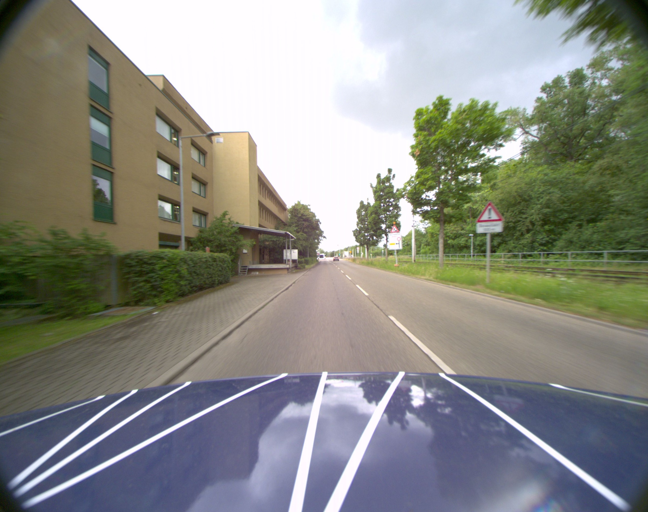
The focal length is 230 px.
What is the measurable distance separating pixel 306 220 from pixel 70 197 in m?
32.4

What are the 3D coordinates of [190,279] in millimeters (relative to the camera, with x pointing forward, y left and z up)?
(9075, 5389, -845)

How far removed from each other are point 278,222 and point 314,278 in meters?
27.3

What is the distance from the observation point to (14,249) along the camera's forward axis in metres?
7.30

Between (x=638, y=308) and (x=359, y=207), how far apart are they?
36.7 m

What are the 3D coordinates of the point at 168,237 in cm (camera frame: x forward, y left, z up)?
(1573, 1082, 145)

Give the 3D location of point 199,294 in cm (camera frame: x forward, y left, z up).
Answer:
(1046, 576, -164)

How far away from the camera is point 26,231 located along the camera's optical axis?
24.9 ft

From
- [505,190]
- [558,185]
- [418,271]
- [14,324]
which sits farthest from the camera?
[558,185]

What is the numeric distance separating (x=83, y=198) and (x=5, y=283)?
488cm

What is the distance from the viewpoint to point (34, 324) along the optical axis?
617 centimetres

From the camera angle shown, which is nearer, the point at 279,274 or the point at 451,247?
the point at 279,274

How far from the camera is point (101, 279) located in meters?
7.32

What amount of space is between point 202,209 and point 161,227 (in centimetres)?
536

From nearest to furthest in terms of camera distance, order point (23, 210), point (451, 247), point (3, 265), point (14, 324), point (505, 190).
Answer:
point (14, 324) → point (3, 265) → point (23, 210) → point (505, 190) → point (451, 247)

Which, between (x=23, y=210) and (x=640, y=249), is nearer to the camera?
(x=23, y=210)

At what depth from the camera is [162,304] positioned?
758 cm

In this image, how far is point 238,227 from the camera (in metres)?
19.8

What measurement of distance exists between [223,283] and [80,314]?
22.2 feet

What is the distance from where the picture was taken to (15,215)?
7900mm

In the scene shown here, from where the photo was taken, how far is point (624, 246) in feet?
52.5

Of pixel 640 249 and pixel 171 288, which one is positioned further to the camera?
pixel 640 249

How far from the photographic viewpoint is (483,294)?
7.86 m
